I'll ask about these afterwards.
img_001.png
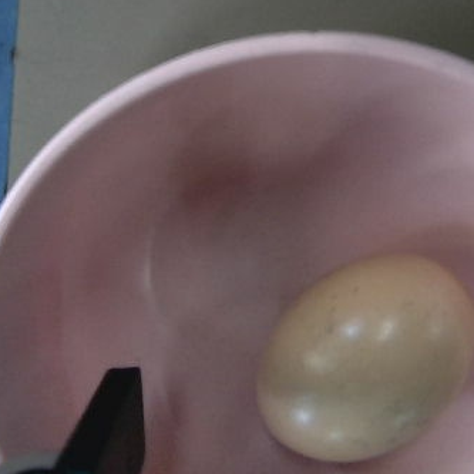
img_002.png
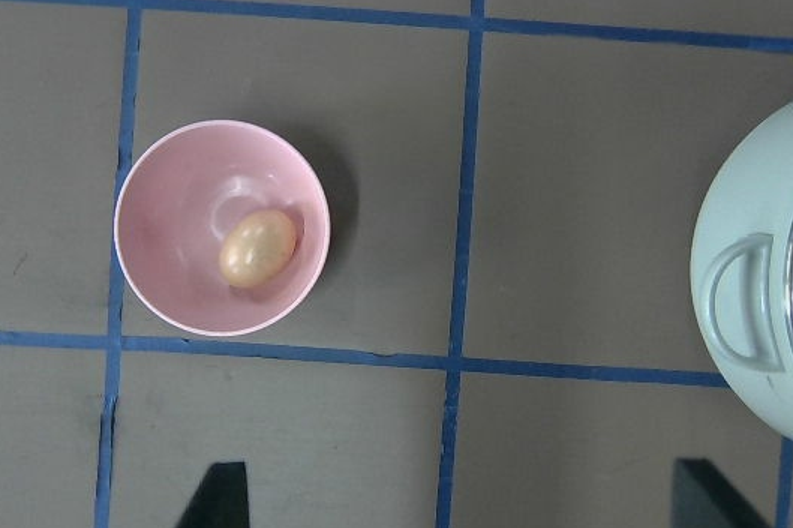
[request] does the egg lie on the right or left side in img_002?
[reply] left
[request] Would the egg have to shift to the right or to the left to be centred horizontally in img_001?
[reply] left
